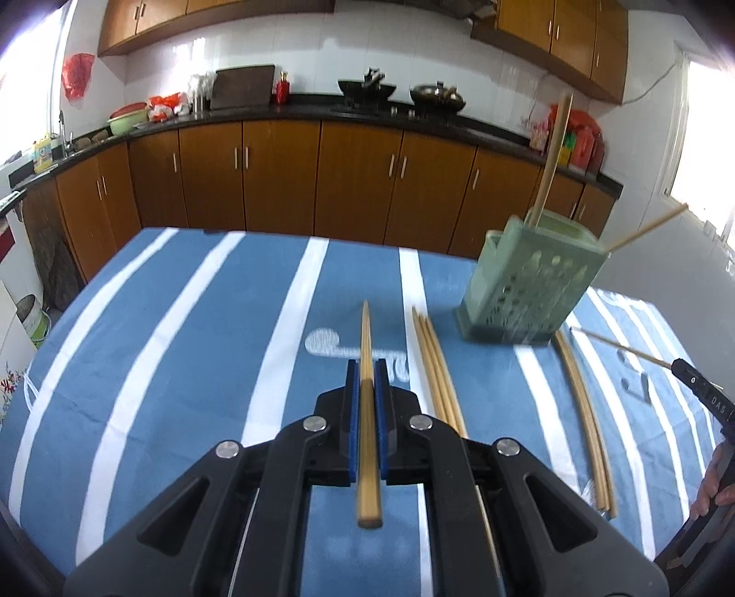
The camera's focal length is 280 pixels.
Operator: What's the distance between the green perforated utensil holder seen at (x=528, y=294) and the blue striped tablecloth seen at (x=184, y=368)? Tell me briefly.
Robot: roughly 33.6cm
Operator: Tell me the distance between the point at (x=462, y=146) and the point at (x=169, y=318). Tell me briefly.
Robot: About 137.4cm, straight-line.
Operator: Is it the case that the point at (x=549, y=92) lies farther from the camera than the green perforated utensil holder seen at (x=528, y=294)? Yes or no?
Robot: Yes.
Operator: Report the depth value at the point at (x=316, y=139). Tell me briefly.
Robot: Looks like 113.9cm.
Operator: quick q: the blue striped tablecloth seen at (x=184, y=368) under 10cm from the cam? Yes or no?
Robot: No.
